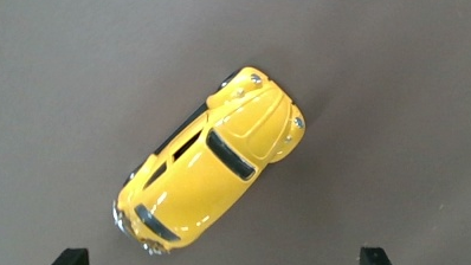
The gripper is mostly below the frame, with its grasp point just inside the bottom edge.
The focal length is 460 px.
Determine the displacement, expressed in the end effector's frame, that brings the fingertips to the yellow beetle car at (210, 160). 1.0 cm to the left, 2.4 cm up, 4.2 cm forward
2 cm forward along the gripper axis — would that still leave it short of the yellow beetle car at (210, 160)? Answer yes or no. yes
